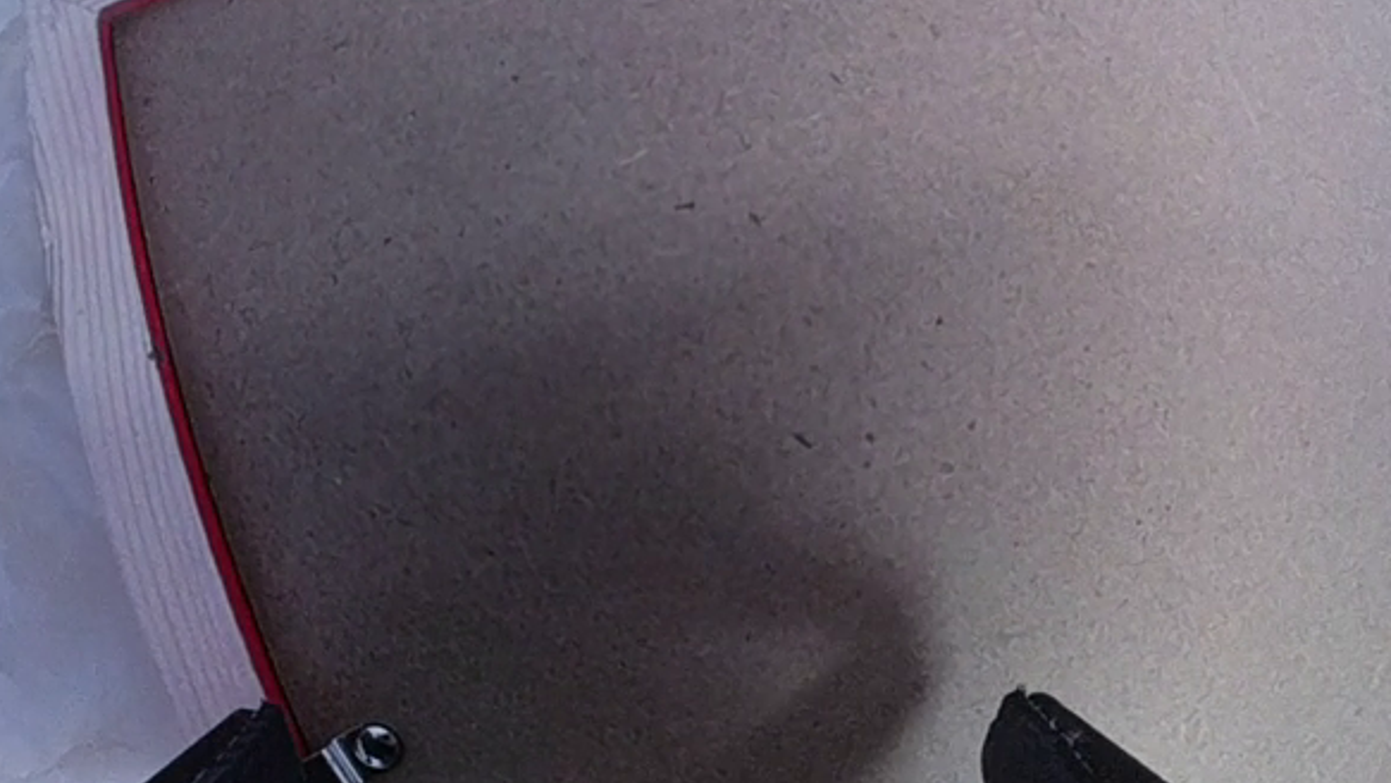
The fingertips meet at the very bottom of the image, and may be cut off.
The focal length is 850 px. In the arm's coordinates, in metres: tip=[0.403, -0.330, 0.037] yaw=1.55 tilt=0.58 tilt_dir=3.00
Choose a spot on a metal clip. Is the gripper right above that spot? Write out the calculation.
Metal clip: pixel (371, 748)
Where the gripper would land: (630, 720)
Gap right in the picture ≈ -0.038 m
Gap up in the picture ≈ -0.005 m
Picture right, in the arm's axes = (cos(yaw), sin(yaw)) = (cos(1.55), sin(1.55)) = (0.021, 1.000)
Picture up, in the arm's axes = (-sin(yaw), cos(yaw)) = (-1.000, 0.021)
Move = gap right * picture right + gap up * picture up = -0.038 * (0.021, 1.000) + (-0.005) * (-1.000, 0.021) = (0.004, -0.038) m
Goal = tip + move = (0.403, -0.330) + (0.004, -0.038) = (0.407, -0.368) m
Length of the move = sqrt(0.004^2 + (-0.038)^2) = 0.038 m
Lined up (within 0.02 m)? 0.038 >= 0.02, so no
